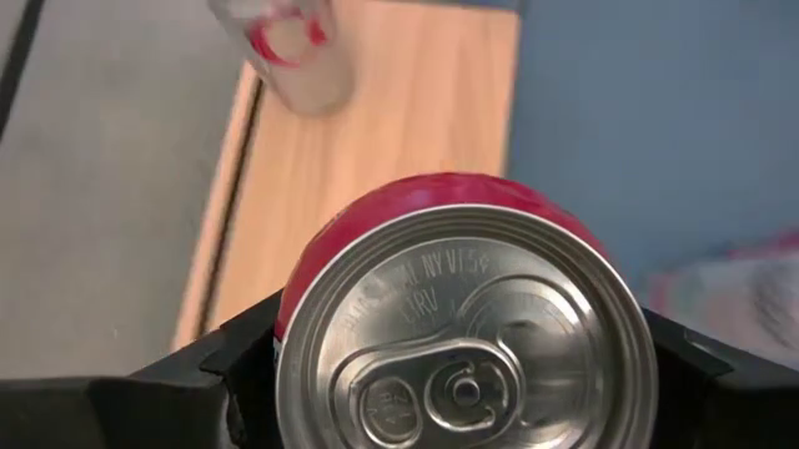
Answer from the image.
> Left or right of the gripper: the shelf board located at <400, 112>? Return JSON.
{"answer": "left"}
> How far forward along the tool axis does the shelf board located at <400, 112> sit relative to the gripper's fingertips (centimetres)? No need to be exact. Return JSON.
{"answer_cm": 25}
